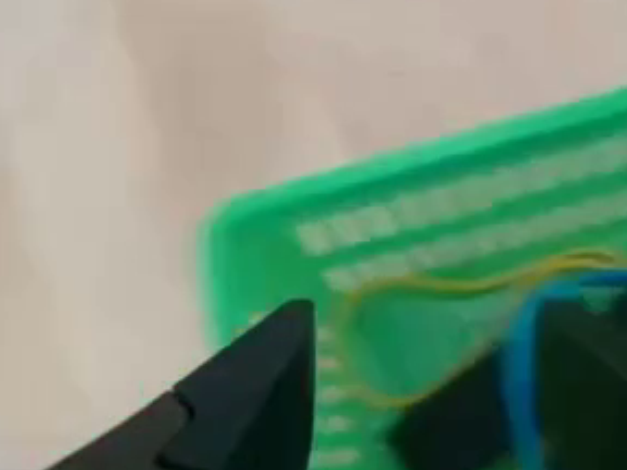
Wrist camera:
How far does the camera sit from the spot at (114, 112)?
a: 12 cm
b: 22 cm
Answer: b: 22 cm
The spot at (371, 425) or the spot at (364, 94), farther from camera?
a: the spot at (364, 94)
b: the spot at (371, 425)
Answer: a: the spot at (364, 94)
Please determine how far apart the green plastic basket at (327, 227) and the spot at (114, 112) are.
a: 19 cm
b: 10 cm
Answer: b: 10 cm
